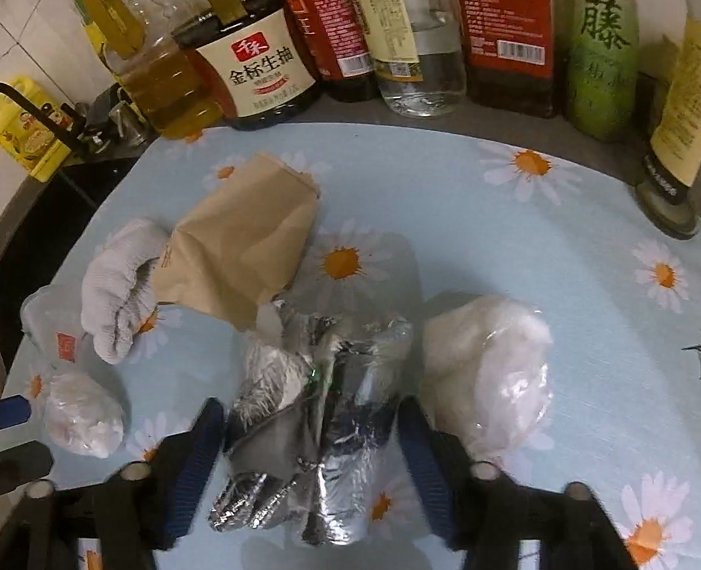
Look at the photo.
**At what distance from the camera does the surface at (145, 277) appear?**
18.9 cm

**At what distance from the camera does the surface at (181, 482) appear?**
6.7 cm

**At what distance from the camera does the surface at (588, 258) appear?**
14.5 cm

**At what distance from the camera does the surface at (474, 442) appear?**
9.1 cm

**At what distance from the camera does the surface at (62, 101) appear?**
47.4 cm

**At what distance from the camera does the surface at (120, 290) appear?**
17.1 cm

